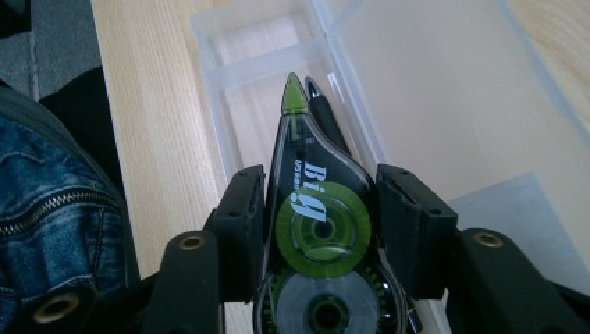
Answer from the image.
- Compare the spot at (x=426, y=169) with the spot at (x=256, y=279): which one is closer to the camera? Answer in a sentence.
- Weighing the spot at (x=426, y=169) against the spot at (x=256, y=279) for camera distance, the nearer is the spot at (x=256, y=279).
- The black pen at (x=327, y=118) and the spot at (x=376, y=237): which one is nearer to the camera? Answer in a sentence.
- Of the black pen at (x=327, y=118) and the spot at (x=376, y=237), the one in front from the camera's view is the spot at (x=376, y=237).
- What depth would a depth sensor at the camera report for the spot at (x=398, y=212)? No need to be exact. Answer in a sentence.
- The range from the camera to the spot at (x=398, y=212) is 3 inches.
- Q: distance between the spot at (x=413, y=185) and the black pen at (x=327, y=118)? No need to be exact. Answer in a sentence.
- The black pen at (x=327, y=118) lies at a distance from the spot at (x=413, y=185) of about 4 inches.
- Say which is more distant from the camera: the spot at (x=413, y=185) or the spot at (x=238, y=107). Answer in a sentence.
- In terms of distance to the camera, between the spot at (x=413, y=185) and the spot at (x=238, y=107) the larger belongs to the spot at (x=238, y=107).
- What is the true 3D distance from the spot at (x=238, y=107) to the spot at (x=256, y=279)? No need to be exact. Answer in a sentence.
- The Euclidean distance from the spot at (x=238, y=107) to the spot at (x=256, y=279) measures 5 inches.
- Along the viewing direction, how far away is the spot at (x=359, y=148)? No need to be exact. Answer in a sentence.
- In camera coordinates, the spot at (x=359, y=148) has a depth of 7 inches.
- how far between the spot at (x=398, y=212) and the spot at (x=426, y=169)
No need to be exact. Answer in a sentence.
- The segment joining the spot at (x=398, y=212) and the spot at (x=426, y=169) has a length of 4 inches.
